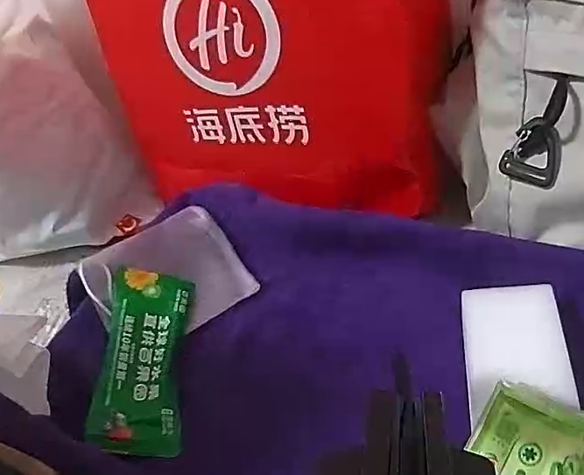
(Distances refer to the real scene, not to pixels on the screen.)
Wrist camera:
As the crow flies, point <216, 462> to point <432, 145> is twenty-four centimetres.
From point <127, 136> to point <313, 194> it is nineteen centimetres.
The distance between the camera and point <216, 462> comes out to twenty-six centimetres.
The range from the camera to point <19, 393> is twenty-one centimetres.
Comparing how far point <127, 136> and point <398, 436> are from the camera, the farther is point <127, 136>.
